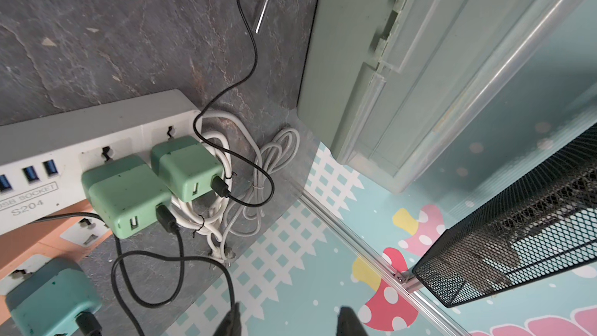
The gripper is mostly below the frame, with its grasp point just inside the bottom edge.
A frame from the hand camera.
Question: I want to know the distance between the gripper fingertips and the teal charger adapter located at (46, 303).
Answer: 19.6 cm

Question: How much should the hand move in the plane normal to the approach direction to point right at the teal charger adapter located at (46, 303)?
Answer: 17.2 cm left, 6.9 cm down

